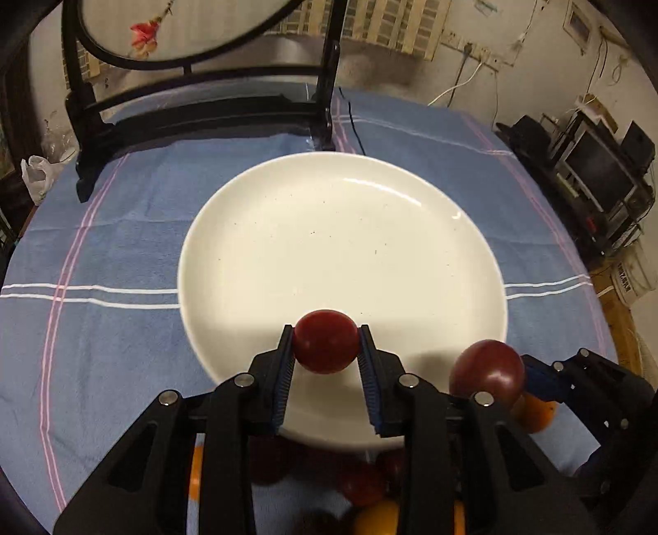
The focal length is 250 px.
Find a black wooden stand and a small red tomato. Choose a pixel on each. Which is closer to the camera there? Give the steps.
Black wooden stand: pixel (198, 111), depth ≈ 24.4 cm
Small red tomato: pixel (326, 340), depth ≈ 10.4 cm
Comparison: 10.4 < 24.4
Closer: small red tomato
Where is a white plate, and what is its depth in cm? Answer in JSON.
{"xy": [288, 247], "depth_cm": 20.6}
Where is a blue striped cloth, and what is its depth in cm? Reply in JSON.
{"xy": [123, 247], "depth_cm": 18.5}
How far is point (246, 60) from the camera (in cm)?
64.9
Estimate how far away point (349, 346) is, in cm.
10.8
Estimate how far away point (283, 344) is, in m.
0.101
